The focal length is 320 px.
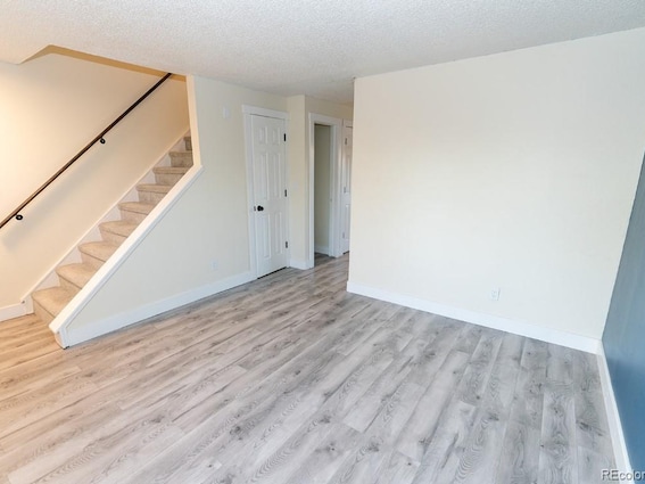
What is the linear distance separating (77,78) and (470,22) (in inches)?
147

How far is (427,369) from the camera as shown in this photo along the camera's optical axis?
8.11 ft

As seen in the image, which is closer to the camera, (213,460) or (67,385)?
(213,460)

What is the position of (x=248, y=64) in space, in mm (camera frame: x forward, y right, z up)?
(2950, -690, 1641)

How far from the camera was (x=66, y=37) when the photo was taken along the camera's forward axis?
2241 mm

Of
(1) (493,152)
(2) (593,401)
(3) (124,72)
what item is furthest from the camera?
(3) (124,72)

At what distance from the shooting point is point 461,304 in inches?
129

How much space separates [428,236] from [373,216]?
637mm

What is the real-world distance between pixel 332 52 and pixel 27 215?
3.34m

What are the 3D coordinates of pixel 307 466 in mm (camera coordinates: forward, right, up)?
(1635, -79, -1139)

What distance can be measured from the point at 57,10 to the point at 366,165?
276 centimetres

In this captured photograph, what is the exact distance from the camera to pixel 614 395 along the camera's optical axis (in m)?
2.02

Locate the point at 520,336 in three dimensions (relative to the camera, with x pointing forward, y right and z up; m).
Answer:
(2.97, 1.77, -0.85)

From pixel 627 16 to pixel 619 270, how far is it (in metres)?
1.68

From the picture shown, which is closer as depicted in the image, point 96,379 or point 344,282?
point 96,379

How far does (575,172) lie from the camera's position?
2.58 metres

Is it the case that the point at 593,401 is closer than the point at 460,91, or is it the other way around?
the point at 593,401

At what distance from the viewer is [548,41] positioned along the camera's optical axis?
2.49m

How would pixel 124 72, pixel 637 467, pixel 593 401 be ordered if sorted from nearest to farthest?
pixel 637 467, pixel 593 401, pixel 124 72

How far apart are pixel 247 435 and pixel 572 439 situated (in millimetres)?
1824

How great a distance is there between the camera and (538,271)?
2839mm

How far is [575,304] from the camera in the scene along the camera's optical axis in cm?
274

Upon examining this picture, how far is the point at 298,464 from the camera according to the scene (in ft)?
5.40
